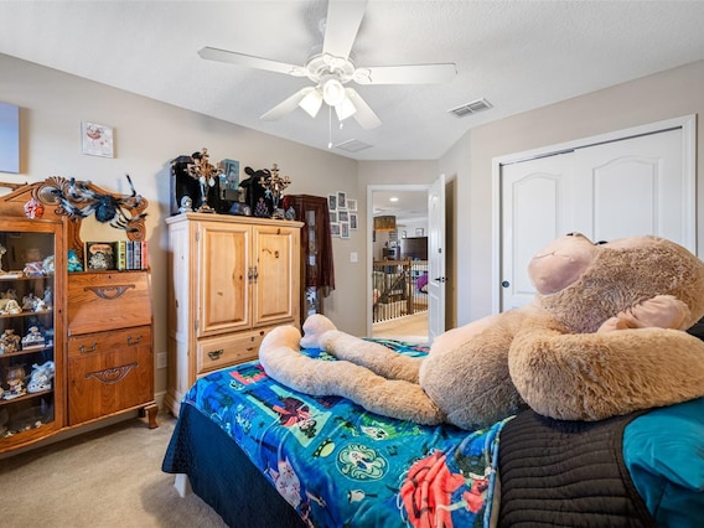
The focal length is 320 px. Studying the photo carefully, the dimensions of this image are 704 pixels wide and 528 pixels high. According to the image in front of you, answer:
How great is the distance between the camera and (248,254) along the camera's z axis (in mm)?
2485

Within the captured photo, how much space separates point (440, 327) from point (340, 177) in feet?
6.90

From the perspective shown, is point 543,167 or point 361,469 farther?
point 543,167

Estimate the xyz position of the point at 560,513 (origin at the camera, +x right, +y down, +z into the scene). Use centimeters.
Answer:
(38, 45, 59)

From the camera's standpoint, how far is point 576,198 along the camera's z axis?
2.56m

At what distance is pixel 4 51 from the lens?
1.87 m

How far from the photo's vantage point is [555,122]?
8.62ft

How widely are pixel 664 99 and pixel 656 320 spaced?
7.67ft

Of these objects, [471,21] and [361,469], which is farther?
[471,21]

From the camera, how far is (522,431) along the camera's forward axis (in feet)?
2.52

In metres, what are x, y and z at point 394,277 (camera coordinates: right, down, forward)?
(0.97, 0.30, 7.30)

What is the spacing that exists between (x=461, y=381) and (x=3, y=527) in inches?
83.1

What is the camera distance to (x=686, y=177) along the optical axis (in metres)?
2.13

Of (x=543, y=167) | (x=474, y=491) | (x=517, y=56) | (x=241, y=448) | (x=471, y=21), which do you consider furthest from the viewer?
(x=543, y=167)

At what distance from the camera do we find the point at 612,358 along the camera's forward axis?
0.68 metres

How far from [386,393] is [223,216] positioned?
181 centimetres

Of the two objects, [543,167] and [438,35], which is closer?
[438,35]

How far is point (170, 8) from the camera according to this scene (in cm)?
154

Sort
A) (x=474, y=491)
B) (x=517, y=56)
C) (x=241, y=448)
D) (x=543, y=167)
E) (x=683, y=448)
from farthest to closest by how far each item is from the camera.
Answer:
(x=543, y=167)
(x=517, y=56)
(x=241, y=448)
(x=474, y=491)
(x=683, y=448)

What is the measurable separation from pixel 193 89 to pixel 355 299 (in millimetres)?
2718

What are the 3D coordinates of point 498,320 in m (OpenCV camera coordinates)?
(0.49, 0.19, 1.07)

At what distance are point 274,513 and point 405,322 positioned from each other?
5.15 metres

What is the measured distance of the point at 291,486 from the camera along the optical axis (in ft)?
3.09
